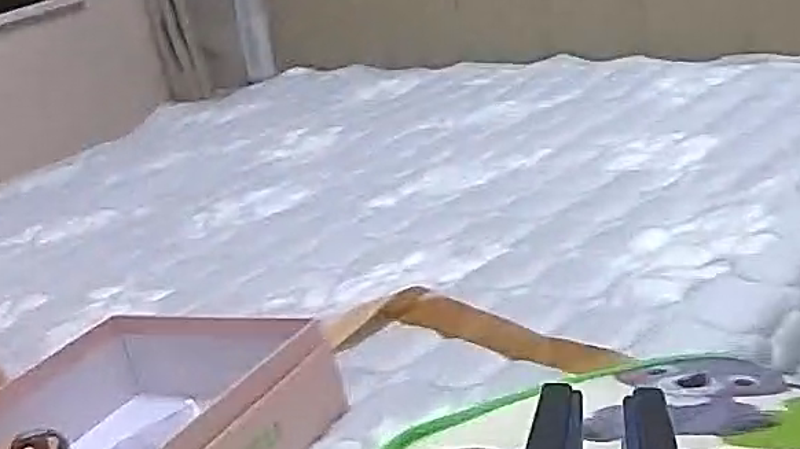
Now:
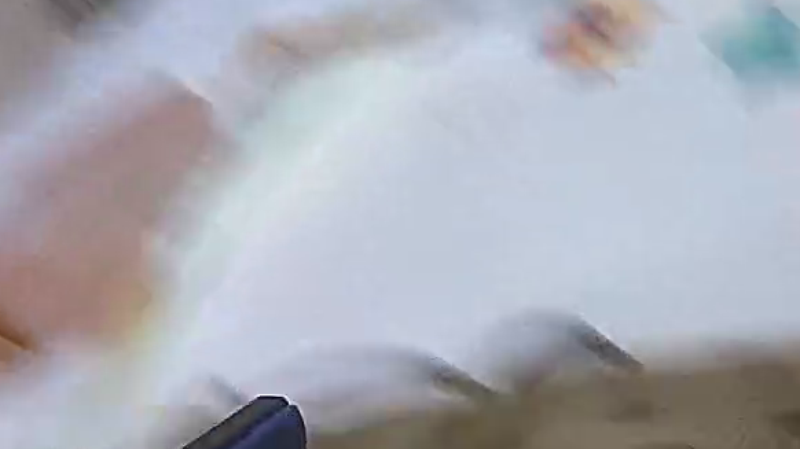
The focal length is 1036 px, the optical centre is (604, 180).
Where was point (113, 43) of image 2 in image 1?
[208, 128]
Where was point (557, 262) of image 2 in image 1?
out of view
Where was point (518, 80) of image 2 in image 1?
out of view
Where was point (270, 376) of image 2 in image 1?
out of view
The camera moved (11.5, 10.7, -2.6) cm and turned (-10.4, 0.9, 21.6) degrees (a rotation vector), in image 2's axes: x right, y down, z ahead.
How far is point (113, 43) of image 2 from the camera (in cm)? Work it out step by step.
Same point in image 1: (208, 128)
Lens distortion: too large to triangulate
Depth ≈ 152.0 cm
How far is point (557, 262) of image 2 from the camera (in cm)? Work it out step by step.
Same point in image 1: out of view, so can't triangulate
Depth ≈ 33.6 cm
